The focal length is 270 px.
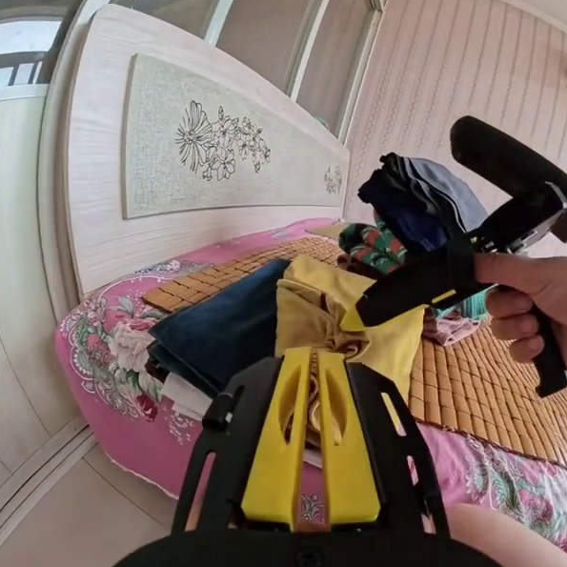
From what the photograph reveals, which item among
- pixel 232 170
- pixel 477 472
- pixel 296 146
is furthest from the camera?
pixel 296 146

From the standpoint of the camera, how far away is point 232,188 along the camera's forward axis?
0.768 meters

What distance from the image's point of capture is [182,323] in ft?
0.976

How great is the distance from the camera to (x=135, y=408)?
13.35 inches

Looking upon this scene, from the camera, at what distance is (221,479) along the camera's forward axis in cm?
5.8

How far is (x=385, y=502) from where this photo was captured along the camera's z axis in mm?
48

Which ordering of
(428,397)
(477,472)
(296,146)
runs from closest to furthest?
(477,472)
(428,397)
(296,146)

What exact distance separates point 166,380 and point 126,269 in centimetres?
33.0

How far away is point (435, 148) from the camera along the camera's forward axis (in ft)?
5.478

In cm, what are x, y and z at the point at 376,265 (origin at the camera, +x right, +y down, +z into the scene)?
(19.2, -4.3, 54.2)

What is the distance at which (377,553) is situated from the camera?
0.033 m

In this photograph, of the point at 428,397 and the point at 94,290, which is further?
the point at 94,290

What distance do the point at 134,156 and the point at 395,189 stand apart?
496 millimetres

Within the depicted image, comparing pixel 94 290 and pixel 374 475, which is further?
pixel 94 290

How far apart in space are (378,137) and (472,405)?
6.552ft

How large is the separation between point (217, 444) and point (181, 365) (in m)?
0.226

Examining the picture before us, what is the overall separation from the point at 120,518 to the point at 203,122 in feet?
3.292

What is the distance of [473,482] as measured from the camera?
18.9 cm

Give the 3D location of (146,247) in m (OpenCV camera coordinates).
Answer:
(-0.294, -0.088, 0.552)

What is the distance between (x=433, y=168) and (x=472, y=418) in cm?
49.5

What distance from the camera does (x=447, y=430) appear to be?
0.838 feet

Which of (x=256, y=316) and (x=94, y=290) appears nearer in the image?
(x=256, y=316)

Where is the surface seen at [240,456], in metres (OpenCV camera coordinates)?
(-0.014, 0.047, 0.065)
